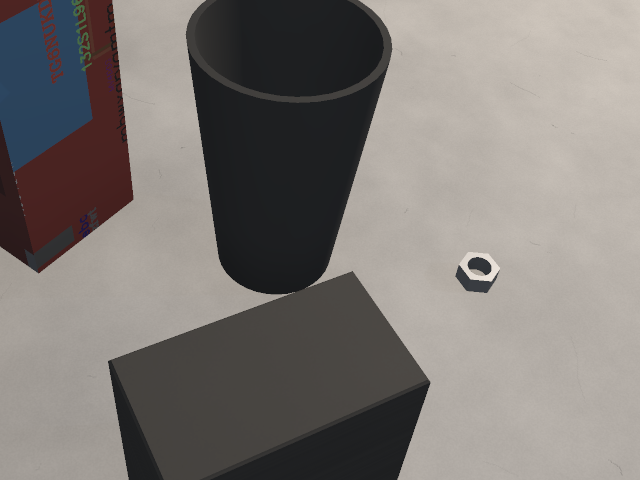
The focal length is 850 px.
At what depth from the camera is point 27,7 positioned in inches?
11.16

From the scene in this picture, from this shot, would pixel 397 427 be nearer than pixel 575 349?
Yes

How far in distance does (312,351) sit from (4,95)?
14.3cm

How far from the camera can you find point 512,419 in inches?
13.21

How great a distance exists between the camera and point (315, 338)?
0.819 feet

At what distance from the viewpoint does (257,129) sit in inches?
11.26

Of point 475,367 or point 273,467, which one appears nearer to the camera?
point 273,467

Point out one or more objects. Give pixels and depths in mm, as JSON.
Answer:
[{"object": "cup", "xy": [283, 141], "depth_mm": 289}]

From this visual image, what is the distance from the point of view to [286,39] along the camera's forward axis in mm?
336

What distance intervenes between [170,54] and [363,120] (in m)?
0.207

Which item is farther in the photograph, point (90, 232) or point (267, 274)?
point (90, 232)

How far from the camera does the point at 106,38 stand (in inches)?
12.76

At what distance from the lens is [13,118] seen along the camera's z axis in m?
0.304

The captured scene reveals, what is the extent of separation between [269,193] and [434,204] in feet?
0.408

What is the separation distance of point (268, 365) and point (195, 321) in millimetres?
118

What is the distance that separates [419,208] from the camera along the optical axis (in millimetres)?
409

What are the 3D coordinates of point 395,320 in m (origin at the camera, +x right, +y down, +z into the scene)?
(0.032, 0.034, 0.363)

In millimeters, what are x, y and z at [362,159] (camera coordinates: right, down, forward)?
(21, -41, 428)
